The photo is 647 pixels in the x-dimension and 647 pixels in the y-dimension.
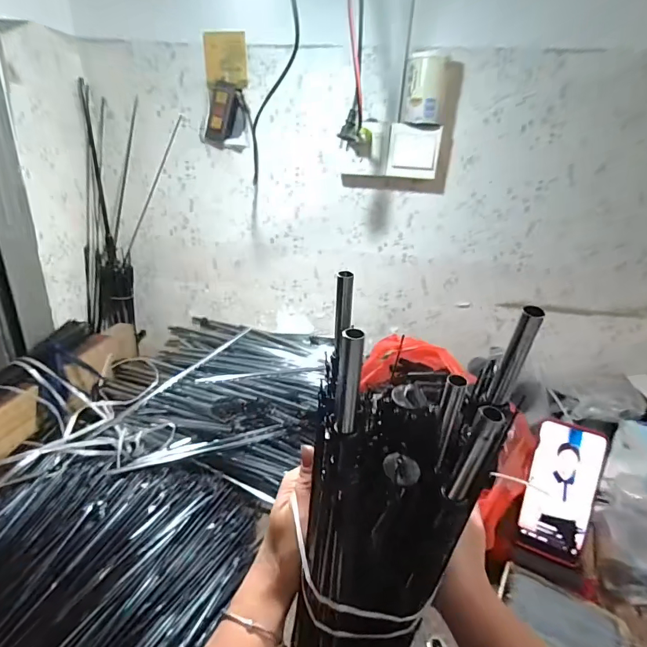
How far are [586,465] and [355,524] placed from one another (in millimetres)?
428

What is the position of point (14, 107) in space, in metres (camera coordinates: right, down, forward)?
(-0.481, -0.336, 0.631)

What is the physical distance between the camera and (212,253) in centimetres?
87.9

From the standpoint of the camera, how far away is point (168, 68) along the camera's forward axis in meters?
0.755

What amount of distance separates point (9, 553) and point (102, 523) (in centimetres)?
9.9

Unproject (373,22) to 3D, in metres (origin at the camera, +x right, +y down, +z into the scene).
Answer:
(0.082, -0.493, 0.664)

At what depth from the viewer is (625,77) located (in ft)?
2.203

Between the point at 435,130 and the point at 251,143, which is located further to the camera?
the point at 251,143

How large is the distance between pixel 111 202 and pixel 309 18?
1.712 ft

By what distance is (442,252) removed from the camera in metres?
0.815

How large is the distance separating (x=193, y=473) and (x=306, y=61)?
0.700m

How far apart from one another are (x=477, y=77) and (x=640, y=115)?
28.5 centimetres

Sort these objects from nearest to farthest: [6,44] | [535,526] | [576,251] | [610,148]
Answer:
1. [535,526]
2. [6,44]
3. [610,148]
4. [576,251]

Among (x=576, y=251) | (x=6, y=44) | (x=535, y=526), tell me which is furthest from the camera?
(x=576, y=251)

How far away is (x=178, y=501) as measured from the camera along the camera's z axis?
0.550 metres

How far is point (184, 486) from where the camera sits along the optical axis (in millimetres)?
567

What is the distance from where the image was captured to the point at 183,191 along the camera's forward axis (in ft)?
2.740

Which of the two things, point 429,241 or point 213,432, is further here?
point 429,241

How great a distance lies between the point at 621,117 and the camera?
2.283ft

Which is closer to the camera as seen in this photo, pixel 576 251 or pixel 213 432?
pixel 213 432

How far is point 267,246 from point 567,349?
2.217 feet

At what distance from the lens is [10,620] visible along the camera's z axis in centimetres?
42.2

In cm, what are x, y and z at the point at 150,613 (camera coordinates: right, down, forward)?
(-19.1, 32.0, 44.9)
